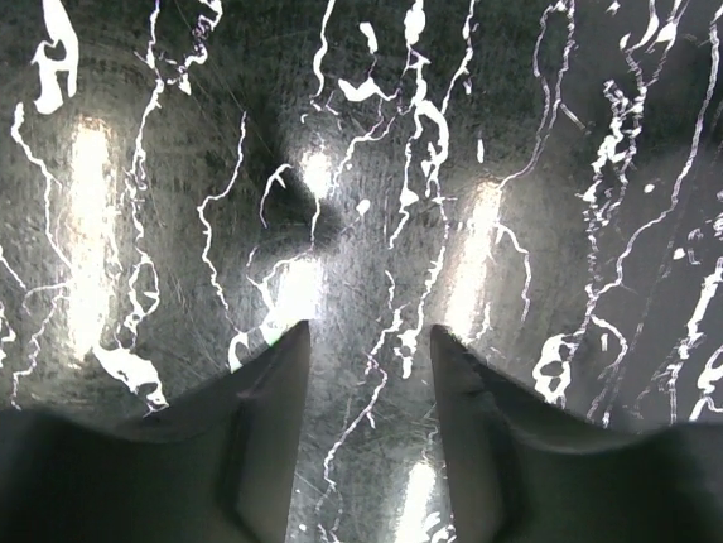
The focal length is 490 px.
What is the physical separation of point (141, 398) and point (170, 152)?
10.7 centimetres

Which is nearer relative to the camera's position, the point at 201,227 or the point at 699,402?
the point at 201,227

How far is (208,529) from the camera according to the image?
0.203ft

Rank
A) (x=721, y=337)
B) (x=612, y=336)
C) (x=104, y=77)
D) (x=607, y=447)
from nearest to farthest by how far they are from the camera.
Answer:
(x=607, y=447)
(x=104, y=77)
(x=612, y=336)
(x=721, y=337)

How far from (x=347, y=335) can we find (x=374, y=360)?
2.0cm

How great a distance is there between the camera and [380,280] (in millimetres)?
229

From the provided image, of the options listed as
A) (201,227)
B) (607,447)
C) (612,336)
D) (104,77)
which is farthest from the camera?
(612,336)

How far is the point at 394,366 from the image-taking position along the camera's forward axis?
246 millimetres

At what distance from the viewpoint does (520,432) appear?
7.0cm

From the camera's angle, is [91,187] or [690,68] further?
[690,68]

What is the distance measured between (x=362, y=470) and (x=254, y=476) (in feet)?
0.658

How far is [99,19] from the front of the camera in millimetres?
170

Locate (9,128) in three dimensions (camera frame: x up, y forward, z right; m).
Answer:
(0.050, 0.174, -0.123)

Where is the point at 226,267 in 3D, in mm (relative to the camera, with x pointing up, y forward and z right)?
(2, 208, -56)

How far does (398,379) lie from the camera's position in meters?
0.249

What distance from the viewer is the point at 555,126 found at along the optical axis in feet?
0.744

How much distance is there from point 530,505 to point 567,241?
0.218m

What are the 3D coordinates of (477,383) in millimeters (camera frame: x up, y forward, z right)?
(-22, 97, 23)

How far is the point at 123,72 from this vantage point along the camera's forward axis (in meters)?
0.177

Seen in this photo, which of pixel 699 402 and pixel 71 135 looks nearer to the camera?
pixel 71 135

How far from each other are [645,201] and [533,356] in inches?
4.00

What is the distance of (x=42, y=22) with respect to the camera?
16.6 centimetres

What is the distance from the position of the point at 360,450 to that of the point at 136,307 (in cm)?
13.2
